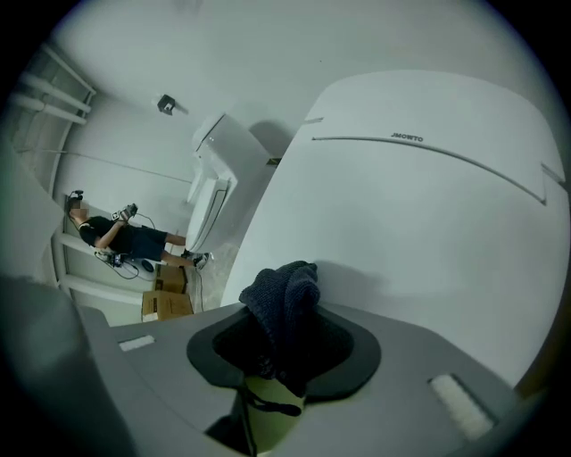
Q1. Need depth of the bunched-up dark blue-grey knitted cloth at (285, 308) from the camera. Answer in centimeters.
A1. ~8.3 centimeters

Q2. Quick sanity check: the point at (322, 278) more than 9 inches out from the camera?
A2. no

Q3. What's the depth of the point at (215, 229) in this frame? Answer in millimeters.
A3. ~658 millimeters

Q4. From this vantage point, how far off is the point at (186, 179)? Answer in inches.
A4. ~66.8 inches

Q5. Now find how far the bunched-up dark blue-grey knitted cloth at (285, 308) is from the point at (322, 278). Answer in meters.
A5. ~0.060 meters

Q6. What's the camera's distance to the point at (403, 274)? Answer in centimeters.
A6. ~8.4 centimeters

